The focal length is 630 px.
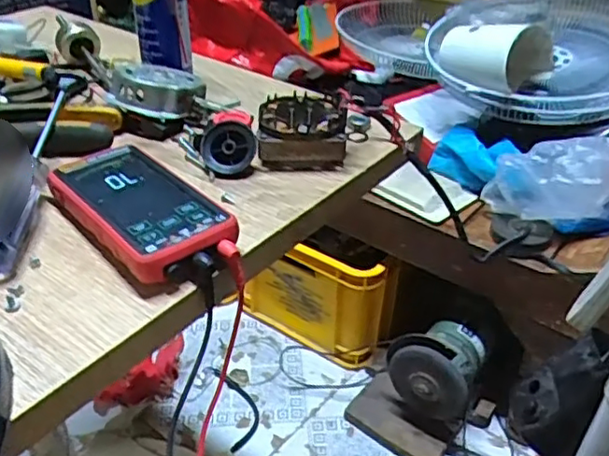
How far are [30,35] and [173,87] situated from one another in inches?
9.89

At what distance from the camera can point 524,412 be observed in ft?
2.401

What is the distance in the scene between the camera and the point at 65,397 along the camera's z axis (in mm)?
340

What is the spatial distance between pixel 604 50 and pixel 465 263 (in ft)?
1.634

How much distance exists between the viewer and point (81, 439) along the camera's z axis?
114.5 centimetres

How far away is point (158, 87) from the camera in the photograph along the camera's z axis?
54.5 centimetres

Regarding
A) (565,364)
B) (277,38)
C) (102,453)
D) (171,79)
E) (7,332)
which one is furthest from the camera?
(277,38)

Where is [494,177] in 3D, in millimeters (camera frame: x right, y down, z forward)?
(306, -82, 1018)

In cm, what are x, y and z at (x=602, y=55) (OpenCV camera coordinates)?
(54.5, -31.5, 115.5)

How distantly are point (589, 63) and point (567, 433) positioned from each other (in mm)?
717

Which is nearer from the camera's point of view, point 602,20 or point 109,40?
point 109,40

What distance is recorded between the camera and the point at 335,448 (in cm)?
116.1

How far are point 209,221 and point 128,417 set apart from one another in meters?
0.843

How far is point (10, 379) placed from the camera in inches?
13.14

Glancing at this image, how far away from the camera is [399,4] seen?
1.656m

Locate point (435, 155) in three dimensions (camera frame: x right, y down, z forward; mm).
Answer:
(239, -132, 1152)

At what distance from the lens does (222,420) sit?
120.3 centimetres

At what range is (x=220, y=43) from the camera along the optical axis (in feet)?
4.365

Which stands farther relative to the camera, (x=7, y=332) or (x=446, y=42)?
(x=446, y=42)

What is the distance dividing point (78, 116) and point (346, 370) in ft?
2.917

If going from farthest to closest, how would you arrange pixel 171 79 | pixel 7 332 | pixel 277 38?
pixel 277 38 → pixel 171 79 → pixel 7 332

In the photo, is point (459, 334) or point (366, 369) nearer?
point (459, 334)

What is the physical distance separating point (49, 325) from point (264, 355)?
3.240ft
